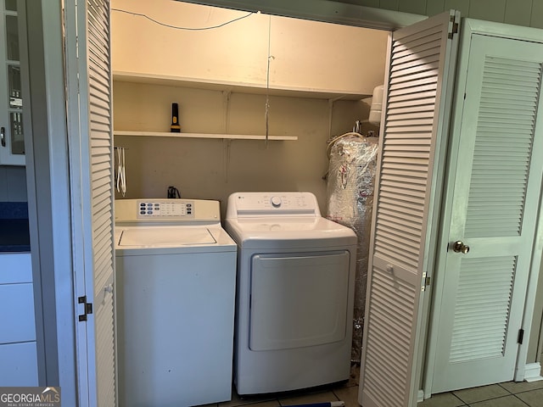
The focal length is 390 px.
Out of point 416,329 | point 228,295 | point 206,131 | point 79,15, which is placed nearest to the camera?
point 79,15

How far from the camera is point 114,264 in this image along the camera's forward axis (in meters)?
1.69

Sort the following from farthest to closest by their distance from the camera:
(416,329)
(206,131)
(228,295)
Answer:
(206,131)
(228,295)
(416,329)

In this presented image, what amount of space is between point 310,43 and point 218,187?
1.25m

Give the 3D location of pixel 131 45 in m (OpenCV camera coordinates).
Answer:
(-0.89, -1.00, 2.47)

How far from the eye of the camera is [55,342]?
4.54ft

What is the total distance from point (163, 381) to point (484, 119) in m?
2.14

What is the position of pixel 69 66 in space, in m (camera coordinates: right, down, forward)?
(-0.60, -0.41, 1.16)

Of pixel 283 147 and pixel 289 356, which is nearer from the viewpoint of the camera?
pixel 289 356

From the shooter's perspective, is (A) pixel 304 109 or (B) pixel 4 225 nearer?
(B) pixel 4 225

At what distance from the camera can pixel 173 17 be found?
2527mm

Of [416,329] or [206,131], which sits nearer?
[416,329]

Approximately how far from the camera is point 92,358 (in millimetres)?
1314

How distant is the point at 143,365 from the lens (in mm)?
2010

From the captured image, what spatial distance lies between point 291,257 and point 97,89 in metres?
1.26

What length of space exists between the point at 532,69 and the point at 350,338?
1774 millimetres

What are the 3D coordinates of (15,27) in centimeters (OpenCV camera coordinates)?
(-109, -75, 167)

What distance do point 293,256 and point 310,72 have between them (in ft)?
4.84

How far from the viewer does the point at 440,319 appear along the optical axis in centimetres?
214

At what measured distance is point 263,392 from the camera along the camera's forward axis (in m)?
2.22

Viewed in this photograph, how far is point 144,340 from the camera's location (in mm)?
1986

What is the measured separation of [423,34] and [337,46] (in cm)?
134

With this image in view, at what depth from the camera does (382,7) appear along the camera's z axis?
1.80 m
